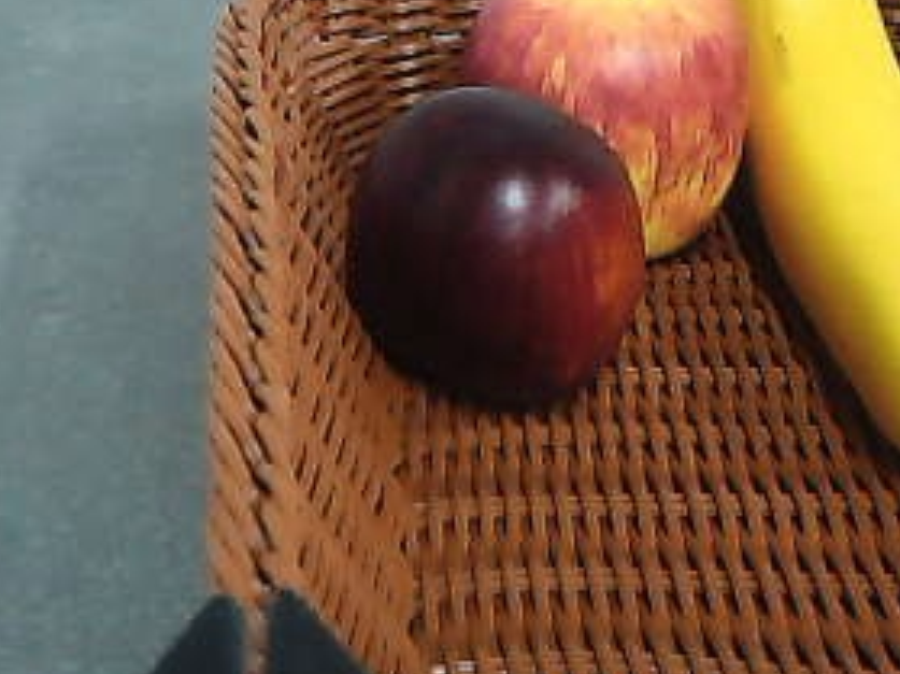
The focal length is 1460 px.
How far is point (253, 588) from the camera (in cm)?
20.6
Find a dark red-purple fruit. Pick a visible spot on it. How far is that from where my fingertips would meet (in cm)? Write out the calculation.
Where the fingertips would meet: pixel (268, 637), depth ≈ 12.3 cm
Dark red-purple fruit: pixel (495, 227), depth ≈ 29.3 cm
Forward = object depth - fingertip depth = 29.3 - 12.3 = 17.0 cm
Right of the fingertips ≈ 4.7 cm
Down from the fingertips ≈ -4.1 cm
Distance = √(forward² + right² + down²) = √(17.0² + 4.7² + (-4.1)²) = 18.1 cm
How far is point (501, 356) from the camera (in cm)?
30.4
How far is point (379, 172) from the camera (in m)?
0.312
